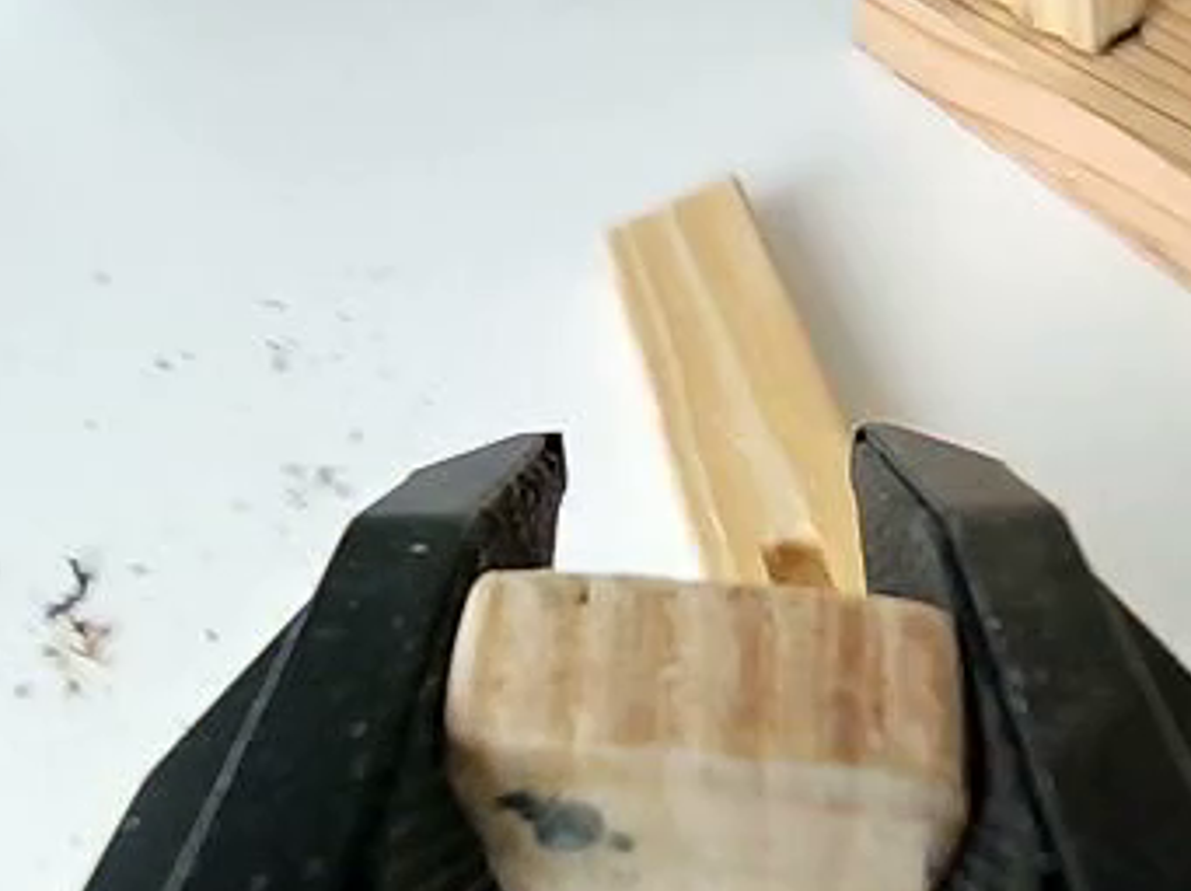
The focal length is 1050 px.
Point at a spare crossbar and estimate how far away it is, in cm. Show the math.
Position in the image: (703, 794)
Edge pixels: (488, 854), (955, 839)
Apparent size = √((955 − 488)² + (854 − 839)²) = 467 px
True size ≈ 3.1 cm
Depth = focal length × true size / apparent size = 1050 × 3.1 / 467 = 7.0 cm
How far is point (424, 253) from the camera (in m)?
0.263
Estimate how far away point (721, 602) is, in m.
0.067
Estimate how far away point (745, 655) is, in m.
0.065
